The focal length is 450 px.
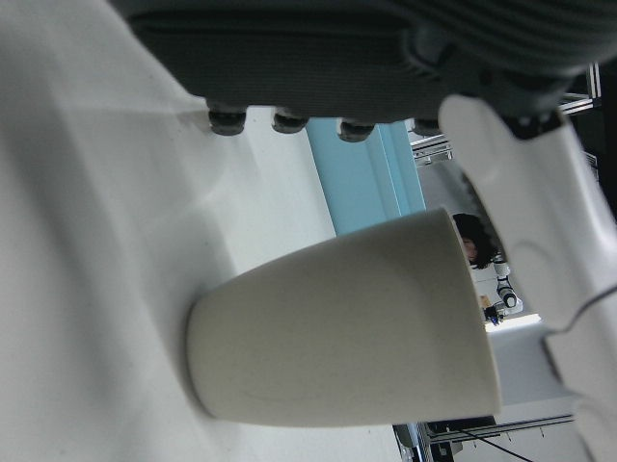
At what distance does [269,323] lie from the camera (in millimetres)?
146

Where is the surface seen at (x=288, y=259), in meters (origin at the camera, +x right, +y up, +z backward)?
(-0.008, -0.011, -0.157)

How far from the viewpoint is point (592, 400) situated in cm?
9.8

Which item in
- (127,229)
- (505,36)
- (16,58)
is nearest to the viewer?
(505,36)

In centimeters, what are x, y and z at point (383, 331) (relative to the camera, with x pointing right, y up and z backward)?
(2.2, -3.0, -13.2)

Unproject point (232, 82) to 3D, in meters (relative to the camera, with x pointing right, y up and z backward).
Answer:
(-0.015, 0.029, -0.089)

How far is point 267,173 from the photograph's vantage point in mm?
336

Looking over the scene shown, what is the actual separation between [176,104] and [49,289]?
0.405ft

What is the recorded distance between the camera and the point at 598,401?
0.10 metres

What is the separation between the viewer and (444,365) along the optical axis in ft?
0.42

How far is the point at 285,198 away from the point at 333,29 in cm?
29.9

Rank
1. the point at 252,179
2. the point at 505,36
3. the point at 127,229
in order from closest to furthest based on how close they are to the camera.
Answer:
the point at 505,36
the point at 127,229
the point at 252,179

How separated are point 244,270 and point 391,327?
0.420ft

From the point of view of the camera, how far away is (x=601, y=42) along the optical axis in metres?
0.06

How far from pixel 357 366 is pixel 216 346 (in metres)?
0.05

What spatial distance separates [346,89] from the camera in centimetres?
8.8

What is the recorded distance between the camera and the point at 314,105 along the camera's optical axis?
9.3 cm

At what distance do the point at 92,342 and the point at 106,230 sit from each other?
36 mm

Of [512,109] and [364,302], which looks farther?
[364,302]

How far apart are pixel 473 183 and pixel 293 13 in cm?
4.7

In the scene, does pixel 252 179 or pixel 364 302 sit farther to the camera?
pixel 252 179

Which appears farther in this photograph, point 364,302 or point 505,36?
point 364,302

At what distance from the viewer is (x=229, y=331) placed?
155 millimetres
